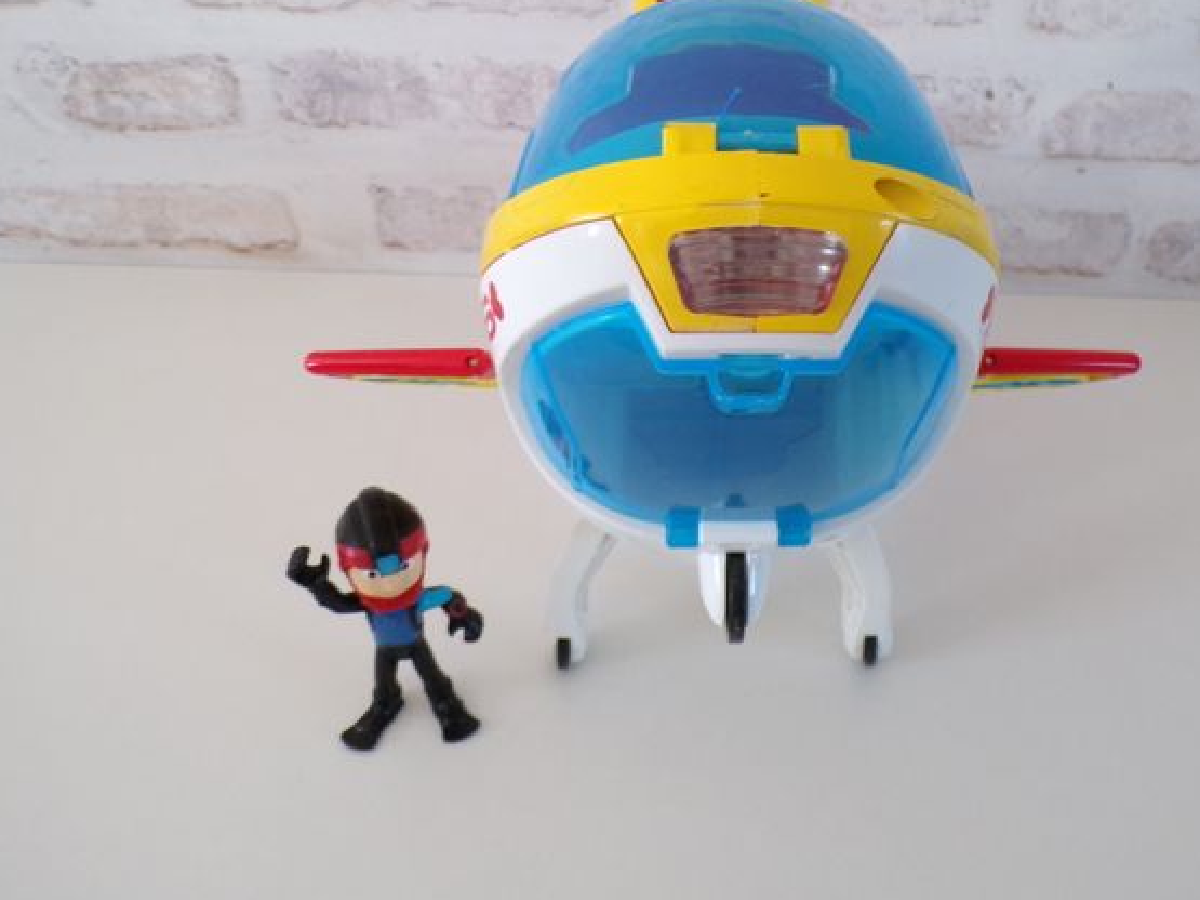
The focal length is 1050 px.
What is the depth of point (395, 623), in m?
0.28
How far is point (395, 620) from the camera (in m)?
0.28
